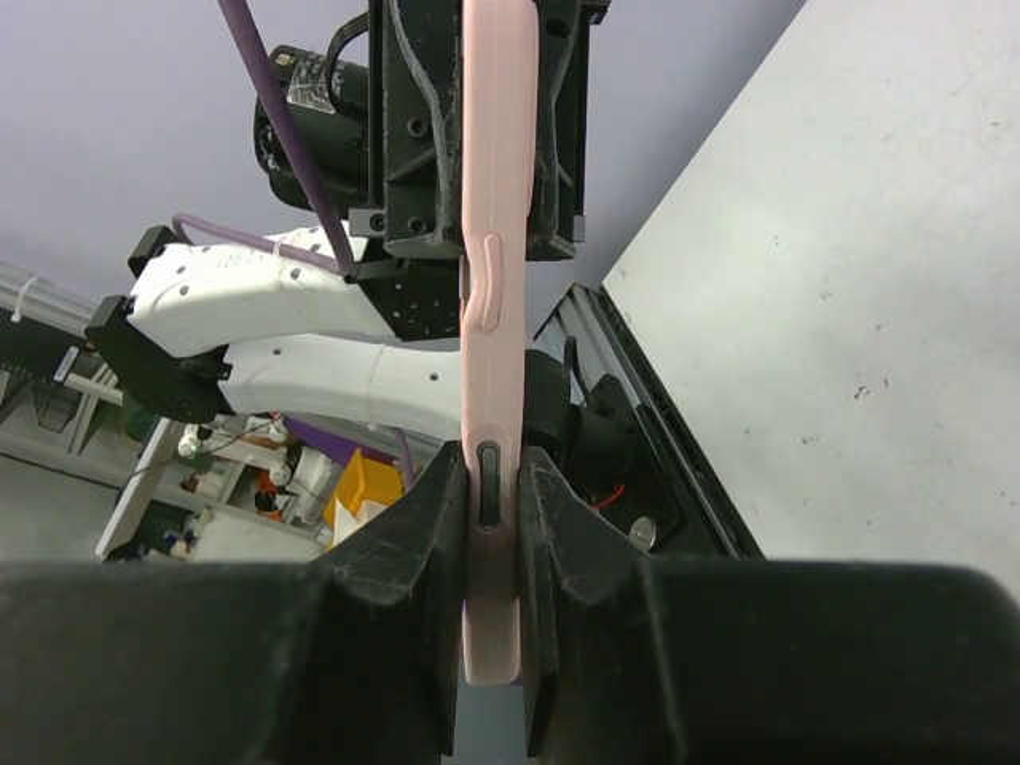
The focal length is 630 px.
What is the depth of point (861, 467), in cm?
34.9
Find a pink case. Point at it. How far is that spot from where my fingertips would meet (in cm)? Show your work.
Where the fingertips would meet: pixel (494, 459), depth ≈ 14.9 cm
Pink case: pixel (501, 27), depth ≈ 10.3 cm
Ahead = object depth − fingertip depth = 10.3 − 14.9 = -4.6 cm
Right of the fingertips ≈ 0.2 cm
Down from the fingertips ≈ -7.7 cm
Distance = √(ahead² + right² + down²) = √((-4.6)² + 0.2² + (-7.7)²) = 9.0 cm
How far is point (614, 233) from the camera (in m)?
0.74
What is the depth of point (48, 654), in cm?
3.0
